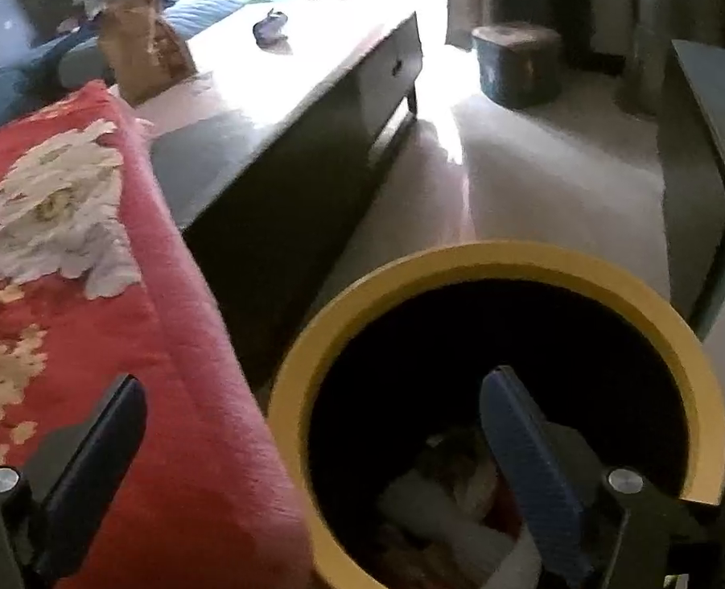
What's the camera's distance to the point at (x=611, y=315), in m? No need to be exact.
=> 0.31
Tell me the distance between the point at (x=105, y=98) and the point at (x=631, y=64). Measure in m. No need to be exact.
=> 1.65
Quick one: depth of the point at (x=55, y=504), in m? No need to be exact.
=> 0.07
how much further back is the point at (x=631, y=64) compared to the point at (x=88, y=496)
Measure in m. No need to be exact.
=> 1.35
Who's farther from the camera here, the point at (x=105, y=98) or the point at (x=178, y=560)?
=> point at (x=105, y=98)
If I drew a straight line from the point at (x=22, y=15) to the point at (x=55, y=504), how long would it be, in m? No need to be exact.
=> 3.23
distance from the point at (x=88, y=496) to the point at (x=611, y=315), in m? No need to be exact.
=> 0.32
